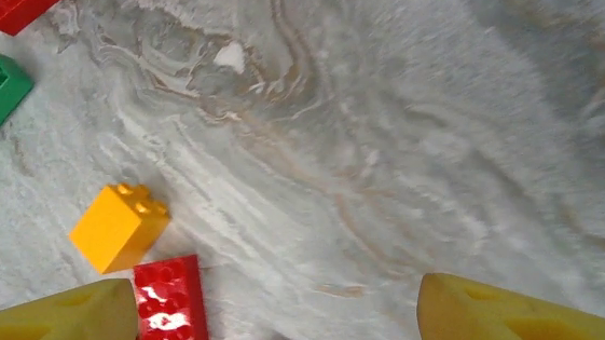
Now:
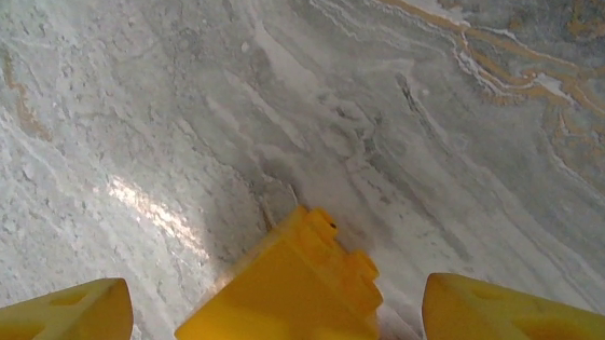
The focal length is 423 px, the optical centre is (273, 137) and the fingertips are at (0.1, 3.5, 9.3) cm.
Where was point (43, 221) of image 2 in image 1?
[28, 218]
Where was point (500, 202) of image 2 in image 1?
[220, 171]
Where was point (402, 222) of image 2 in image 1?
[181, 187]
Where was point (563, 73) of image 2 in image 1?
[237, 109]
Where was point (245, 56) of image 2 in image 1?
[114, 123]
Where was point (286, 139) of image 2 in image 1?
[132, 158]
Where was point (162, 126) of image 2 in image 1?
[81, 161]
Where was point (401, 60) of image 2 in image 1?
[175, 115]
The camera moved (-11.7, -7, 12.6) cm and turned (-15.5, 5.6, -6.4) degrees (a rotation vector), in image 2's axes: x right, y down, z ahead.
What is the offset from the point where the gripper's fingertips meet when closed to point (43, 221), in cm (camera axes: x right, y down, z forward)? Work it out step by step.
Match in image 1: (28, 218)
Lens distortion: small
With the camera's turn undone = (28, 218) rotated by (15.5, -5.6, 6.4) degrees = (-30, 72)
Shift in y = 72 - 221 = -149 px
Pixels from centre = 72 - 137 = -65 px
Depth = (focal length * move down - pixels from centre * move ahead) / shift = (423 * (-7) - (-65) * 12.6) / (-149) = (-2961 - (-819)) / (-149) = -2142 / (-149) = 14.4 cm
Right of the camera = (x - centre x) * depth / focal length = (43 - 273) * 14.4 / 423 = -7.8 cm
Down from the camera = (y - centre y) * depth / focal length = (221 - 137) * 14.4 / 423 = 2.9 cm
Offset = (right, down, depth) - fingertips = (-7.8, 2.9, 14.4) - (0.1, 3.5, 9.3) = (-7.9, -0.6, 5.1) cm
Would the fingertips close on that exact spot? no
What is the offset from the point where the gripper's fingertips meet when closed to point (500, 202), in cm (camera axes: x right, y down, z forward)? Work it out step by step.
Match in image 1: (220, 171)
Lens distortion: small
With the camera's turn undone = (220, 171) rotated by (15.5, -5.6, 6.4) degrees = (179, 46)
Shift in x = 179 - 500 = -321 px
Pixels from centre = 179 - 273 = -94 px
Depth = (focal length * move right - pixels from centre * move ahead) / shift = (423 * (-11.7) - (-94) * 12.6) / (-321) = (-4949.1 - (-1184.4)) / (-321) = -3764.7 / (-321) = 11.7 cm
Right of the camera = (x - centre x) * depth / focal length = (500 - 273) * 11.7 / 423 = 6.3 cm
Down from the camera = (y - centre y) * depth / focal length = (202 - 137) * 11.7 / 423 = 1.8 cm
Offset = (right, down, depth) - fingertips = (6.3, 1.8, 11.7) - (0.1, 3.5, 9.3) = (6.2, -1.7, 2.4) cm
Would the fingertips close on that exact spot? no
